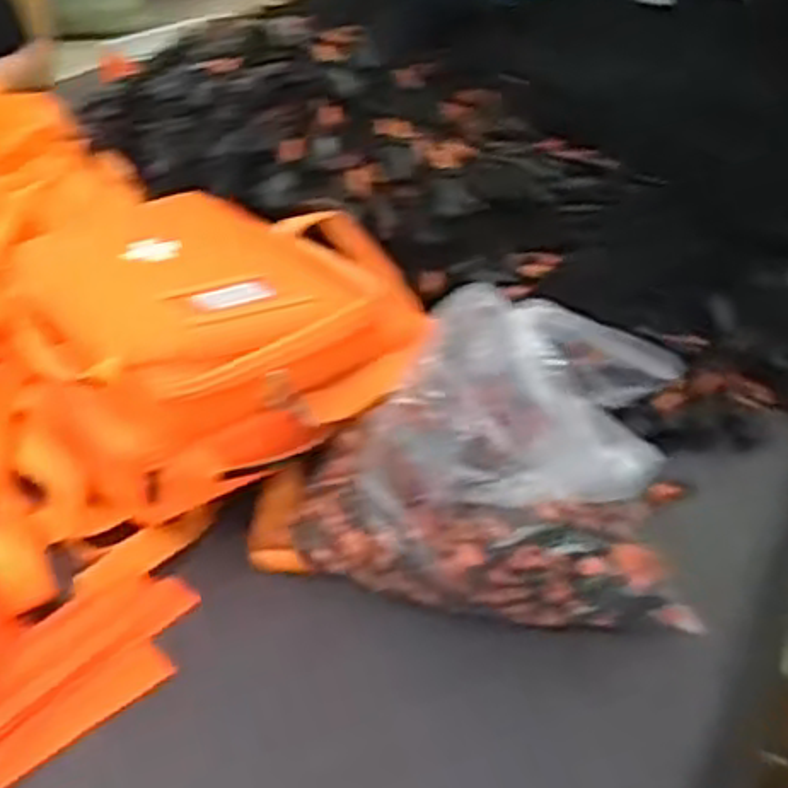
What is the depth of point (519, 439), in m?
0.606
